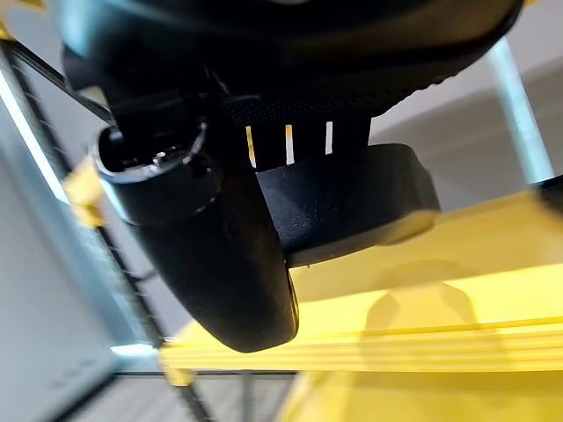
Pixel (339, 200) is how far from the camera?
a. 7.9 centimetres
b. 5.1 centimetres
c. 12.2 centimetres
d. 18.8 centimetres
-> a.
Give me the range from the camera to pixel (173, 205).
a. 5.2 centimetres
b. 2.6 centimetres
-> a.
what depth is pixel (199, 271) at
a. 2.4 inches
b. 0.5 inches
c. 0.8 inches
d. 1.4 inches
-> a.
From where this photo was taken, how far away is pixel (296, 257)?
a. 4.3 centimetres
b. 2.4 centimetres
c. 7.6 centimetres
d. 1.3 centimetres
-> c.
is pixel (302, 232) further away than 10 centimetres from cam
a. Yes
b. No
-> b.
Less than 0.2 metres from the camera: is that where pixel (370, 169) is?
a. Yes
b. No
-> a.
